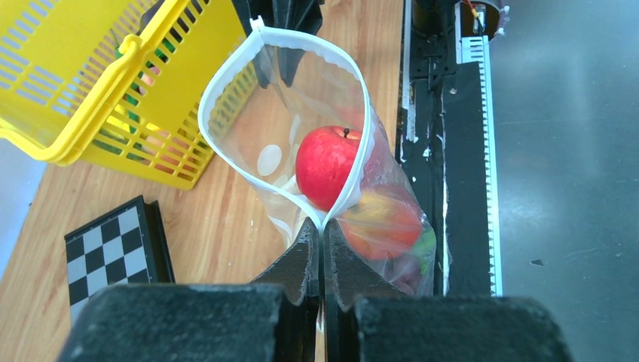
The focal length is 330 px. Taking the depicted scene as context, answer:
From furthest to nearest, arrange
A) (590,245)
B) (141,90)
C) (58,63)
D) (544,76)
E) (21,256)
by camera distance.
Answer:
(21,256), (58,63), (544,76), (141,90), (590,245)

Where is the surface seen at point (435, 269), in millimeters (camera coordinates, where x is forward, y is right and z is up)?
(420, 143, -110)

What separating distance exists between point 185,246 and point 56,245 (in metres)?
0.280

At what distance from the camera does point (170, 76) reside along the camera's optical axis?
1.343ft

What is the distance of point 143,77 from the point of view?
444mm

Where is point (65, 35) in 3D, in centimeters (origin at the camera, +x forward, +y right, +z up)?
(52.9, -42.7, 24.5)

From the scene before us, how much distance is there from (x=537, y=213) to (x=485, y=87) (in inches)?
7.80

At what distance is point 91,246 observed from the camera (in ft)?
1.725

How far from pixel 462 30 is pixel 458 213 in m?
0.307

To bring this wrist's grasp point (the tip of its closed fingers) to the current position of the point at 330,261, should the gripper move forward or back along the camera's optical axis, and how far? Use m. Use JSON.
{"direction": "back", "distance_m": 0.057}

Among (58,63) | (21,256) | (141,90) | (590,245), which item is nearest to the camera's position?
(590,245)

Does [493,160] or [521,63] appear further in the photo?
[521,63]

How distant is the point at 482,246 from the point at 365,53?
361 mm

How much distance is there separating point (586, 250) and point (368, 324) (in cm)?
47.0

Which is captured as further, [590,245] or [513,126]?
[513,126]

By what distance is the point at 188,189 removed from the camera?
53.7cm

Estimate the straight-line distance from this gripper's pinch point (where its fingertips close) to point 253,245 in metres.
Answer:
0.371

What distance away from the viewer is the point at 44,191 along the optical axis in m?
0.645

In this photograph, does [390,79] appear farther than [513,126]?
Yes

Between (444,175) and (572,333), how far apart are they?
23.2cm

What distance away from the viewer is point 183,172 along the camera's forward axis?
50.6cm

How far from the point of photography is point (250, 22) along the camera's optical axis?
25.2 centimetres

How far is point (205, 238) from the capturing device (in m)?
0.521

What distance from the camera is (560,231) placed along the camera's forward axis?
39.7 cm

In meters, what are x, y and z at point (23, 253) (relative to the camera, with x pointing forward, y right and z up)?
(0.608, -0.570, -0.131)

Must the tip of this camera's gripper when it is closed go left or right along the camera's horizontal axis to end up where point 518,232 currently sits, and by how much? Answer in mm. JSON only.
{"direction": "right", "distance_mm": 245}

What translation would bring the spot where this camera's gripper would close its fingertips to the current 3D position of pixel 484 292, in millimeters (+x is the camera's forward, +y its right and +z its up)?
(247, 197, -116)
